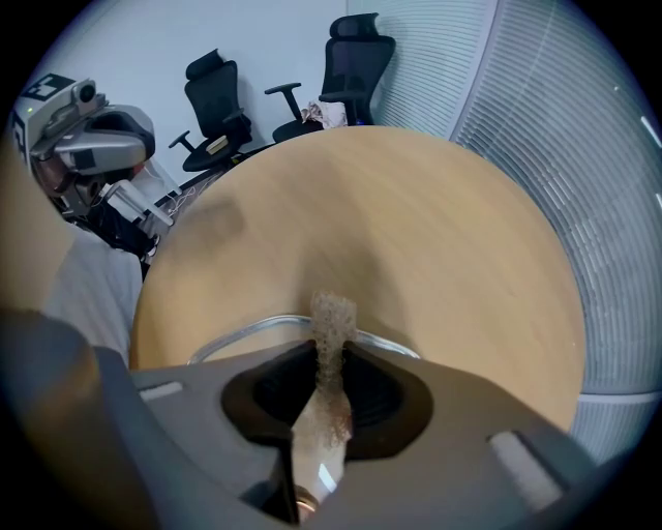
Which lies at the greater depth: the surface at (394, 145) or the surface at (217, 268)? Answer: the surface at (394, 145)
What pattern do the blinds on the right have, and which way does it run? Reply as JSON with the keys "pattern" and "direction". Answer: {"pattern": "stripes", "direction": "horizontal"}
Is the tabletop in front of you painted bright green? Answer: No, the tabletop is a light wood colour.
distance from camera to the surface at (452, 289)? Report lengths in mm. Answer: 148 millimeters
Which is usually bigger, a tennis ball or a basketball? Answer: A basketball is bigger than a tennis ball.
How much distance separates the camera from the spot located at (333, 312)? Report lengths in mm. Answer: 112 millimeters
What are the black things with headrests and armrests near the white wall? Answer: They are office chairs.
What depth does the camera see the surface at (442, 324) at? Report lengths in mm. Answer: 135 millimeters
